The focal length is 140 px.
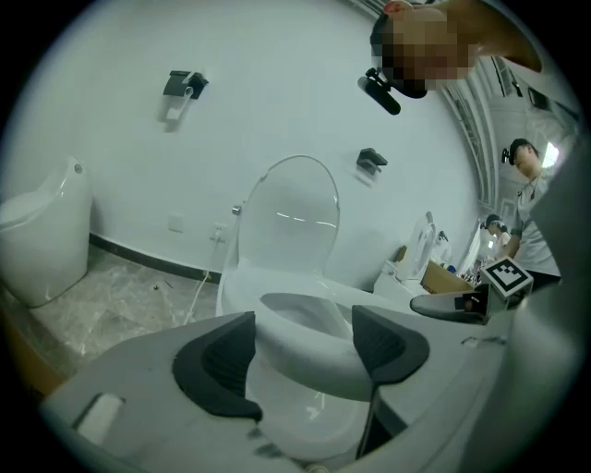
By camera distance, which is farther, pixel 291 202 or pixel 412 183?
pixel 412 183

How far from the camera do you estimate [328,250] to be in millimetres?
522

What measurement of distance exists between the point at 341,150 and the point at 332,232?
53.3 cm

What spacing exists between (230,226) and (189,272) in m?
0.405

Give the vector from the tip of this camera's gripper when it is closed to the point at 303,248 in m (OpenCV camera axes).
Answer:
(0.012, -0.011, 0.376)

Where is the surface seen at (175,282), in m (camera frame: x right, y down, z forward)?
(-0.720, 0.273, 0.648)

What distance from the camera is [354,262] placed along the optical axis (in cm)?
105.0

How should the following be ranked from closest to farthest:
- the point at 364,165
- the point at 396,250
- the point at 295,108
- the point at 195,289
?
the point at 295,108 → the point at 195,289 → the point at 364,165 → the point at 396,250

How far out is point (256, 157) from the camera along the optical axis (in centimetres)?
62.0

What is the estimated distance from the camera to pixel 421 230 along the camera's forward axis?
2.362ft

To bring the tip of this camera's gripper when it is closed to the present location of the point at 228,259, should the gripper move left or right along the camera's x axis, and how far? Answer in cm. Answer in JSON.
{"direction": "left", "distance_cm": 23.3}

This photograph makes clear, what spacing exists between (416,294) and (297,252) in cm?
81.4

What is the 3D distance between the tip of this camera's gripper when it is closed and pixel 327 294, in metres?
0.352

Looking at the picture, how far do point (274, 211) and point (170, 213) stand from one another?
24.53 inches

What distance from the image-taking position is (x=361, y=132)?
0.699 m

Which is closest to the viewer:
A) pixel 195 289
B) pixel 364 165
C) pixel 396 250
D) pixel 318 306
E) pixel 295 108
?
pixel 318 306

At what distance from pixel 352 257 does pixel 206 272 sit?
1.012m

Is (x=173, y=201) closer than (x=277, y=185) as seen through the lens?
No

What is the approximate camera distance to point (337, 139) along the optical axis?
68.6cm

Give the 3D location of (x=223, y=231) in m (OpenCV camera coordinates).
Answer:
(-0.398, -0.025, 0.702)

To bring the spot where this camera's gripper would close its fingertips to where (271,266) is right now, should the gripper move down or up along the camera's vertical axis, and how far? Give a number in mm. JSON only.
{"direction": "down", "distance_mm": 48}

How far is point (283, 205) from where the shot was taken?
44.1 cm

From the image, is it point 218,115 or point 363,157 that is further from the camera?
point 363,157

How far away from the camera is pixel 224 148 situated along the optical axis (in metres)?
0.563

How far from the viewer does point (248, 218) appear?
410mm

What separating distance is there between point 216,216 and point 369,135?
1.038 metres

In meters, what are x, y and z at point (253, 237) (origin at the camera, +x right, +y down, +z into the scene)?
(-0.138, 0.006, 0.422)
